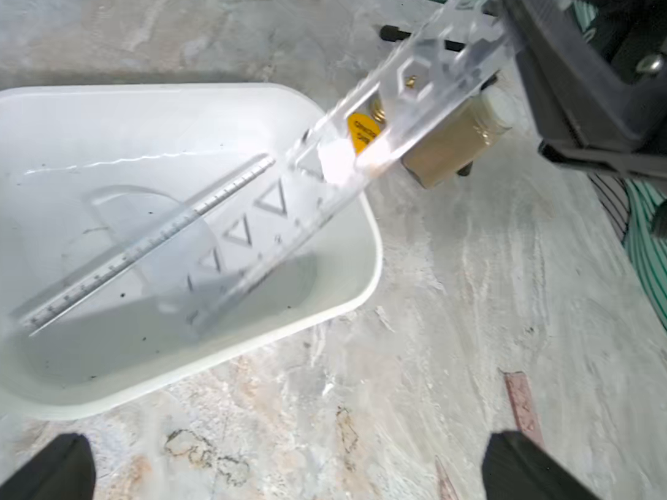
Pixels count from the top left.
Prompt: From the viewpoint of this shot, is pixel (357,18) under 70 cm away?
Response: Yes.

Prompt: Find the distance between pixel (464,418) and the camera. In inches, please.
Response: 14.8 in.

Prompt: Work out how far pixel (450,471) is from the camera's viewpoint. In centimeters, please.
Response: 35.1 cm.

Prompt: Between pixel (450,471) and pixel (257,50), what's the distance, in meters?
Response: 0.383 m.

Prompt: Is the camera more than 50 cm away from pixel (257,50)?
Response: No.

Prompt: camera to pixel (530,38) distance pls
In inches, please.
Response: 6.3 in.

